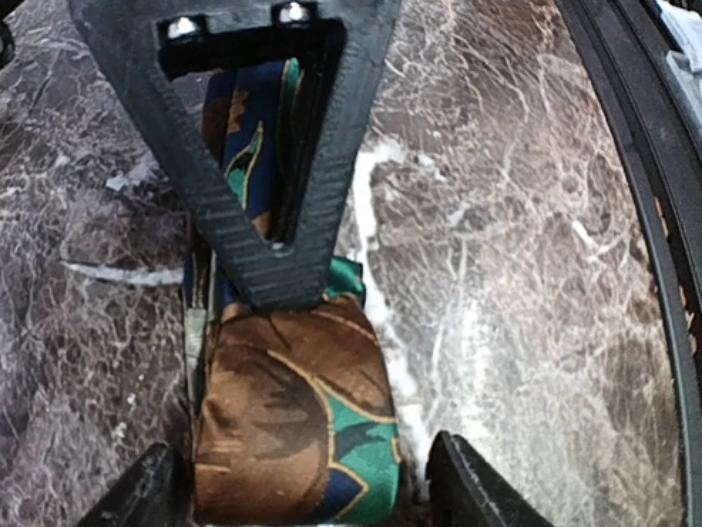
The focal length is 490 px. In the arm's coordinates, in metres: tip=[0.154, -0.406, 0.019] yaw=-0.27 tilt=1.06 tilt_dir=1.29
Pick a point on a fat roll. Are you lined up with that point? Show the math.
Fat roll: at (295, 425)
Where the gripper would land if lowered straight down: (308, 464)
Offset right in the image ≈ -0.003 m
Offset up in the image ≈ 0.006 m
Image right, in the arm's axes = (cos(yaw), sin(yaw)) = (cos(-0.27), sin(-0.27)) = (0.964, -0.267)
Image up, in the arm's axes = (-sin(yaw), cos(yaw)) = (0.267, 0.964)
Move = offset right * image right + offset up * image up = -0.003 * (0.964, -0.267) + 0.006 * (0.267, 0.964) = (-0.001, 0.007) m
Target = tip + move = (0.154, -0.406) + (-0.001, 0.007) = (0.153, -0.399) m
Length of the move = sqrt((-0.001)^2 + 0.007^2) = 0.007 m
Lined up (within 0.02 m)? 0.007 < 0.02, so yes
